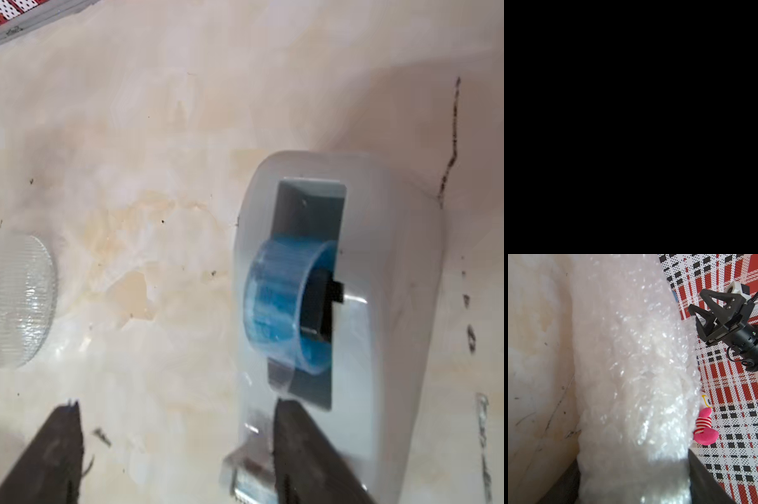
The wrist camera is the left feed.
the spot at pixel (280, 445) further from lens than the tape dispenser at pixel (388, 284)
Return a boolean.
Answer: False
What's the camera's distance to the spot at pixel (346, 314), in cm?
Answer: 13.6cm.
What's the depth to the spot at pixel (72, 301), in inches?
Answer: 10.5in.
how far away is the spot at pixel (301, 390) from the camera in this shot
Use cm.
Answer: 15.4cm.
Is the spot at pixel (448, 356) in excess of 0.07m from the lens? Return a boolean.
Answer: True
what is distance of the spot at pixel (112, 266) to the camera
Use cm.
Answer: 25.2cm.
